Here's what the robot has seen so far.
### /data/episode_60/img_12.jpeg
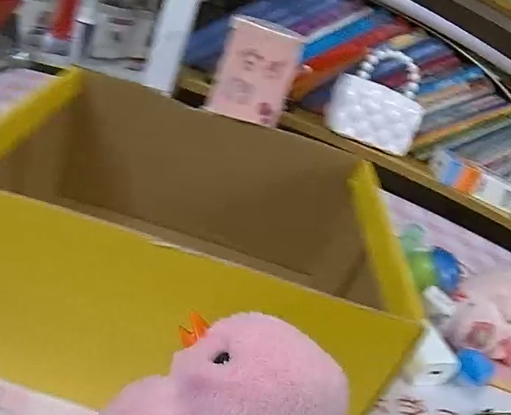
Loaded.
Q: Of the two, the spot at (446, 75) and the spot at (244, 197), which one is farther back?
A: The spot at (446, 75) is the farther one.
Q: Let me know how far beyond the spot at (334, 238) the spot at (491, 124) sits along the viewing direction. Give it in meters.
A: By about 0.37 m.
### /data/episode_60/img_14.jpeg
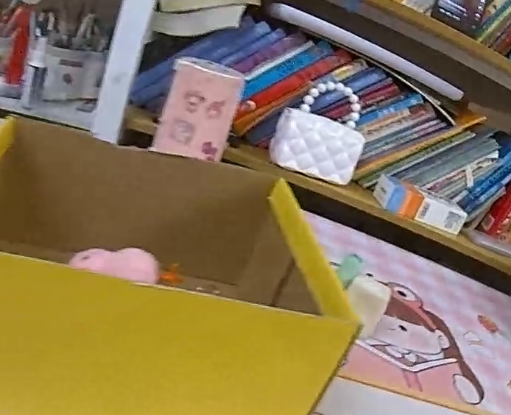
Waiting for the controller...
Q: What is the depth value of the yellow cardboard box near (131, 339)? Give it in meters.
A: Depth: 0.28 m.
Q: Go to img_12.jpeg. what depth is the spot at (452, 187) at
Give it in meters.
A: The spot at (452, 187) sits about 0.79 m away.
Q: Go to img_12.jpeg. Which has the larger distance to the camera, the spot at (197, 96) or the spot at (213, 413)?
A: I'd go with the spot at (197, 96).
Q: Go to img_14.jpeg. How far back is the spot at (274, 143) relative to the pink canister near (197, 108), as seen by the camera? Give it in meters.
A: Around 0.16 m deeper.
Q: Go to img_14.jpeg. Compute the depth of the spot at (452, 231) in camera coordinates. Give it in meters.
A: Depth: 0.85 m.
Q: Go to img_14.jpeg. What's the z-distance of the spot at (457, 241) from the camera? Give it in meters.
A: The depth is 0.84 m.
